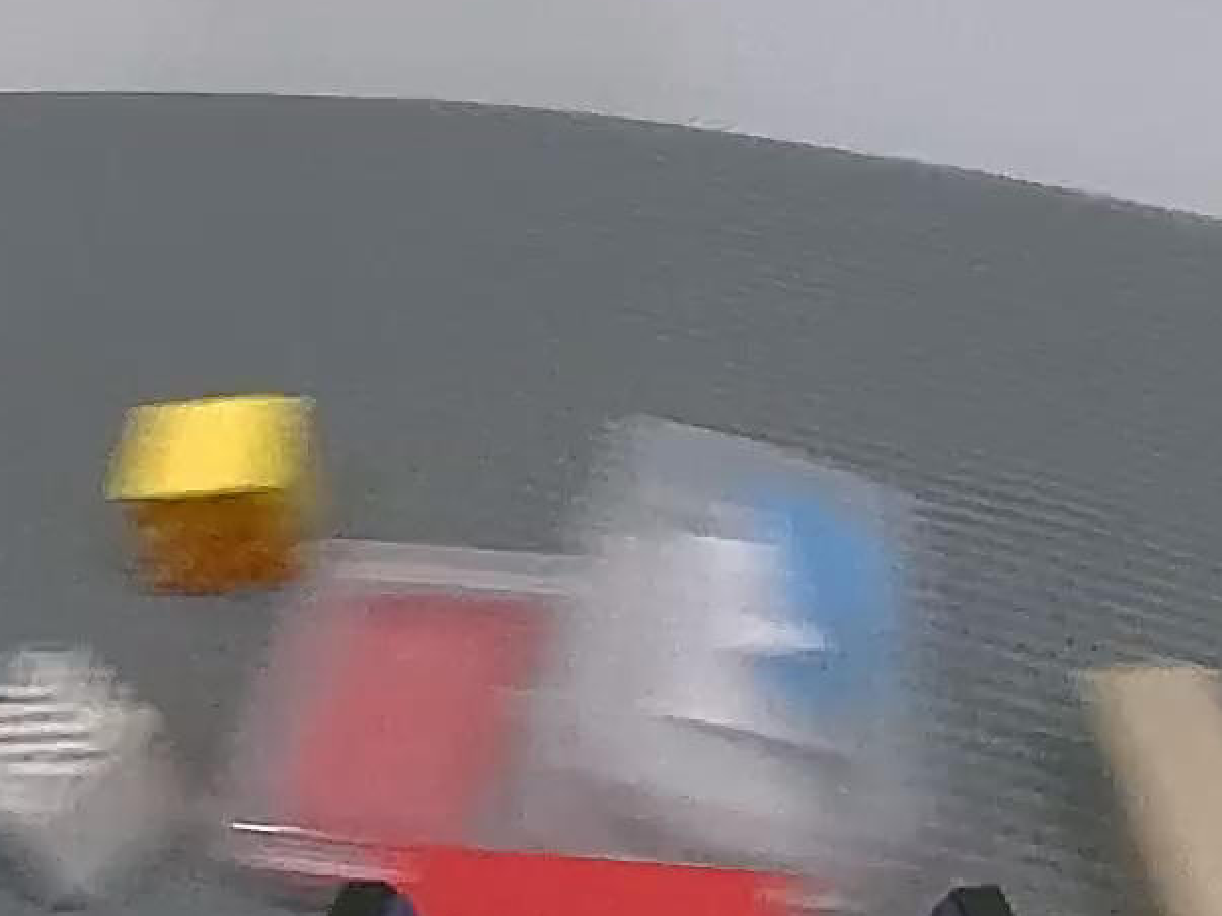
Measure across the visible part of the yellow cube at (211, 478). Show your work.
Actual size ≈ 4.4 cm
Opposite edges: (211, 398), (211, 594)
Size in the image = 594 - 398 = 196 px
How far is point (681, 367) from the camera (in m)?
0.320
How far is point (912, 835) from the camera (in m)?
0.222
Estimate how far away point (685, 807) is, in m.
0.200
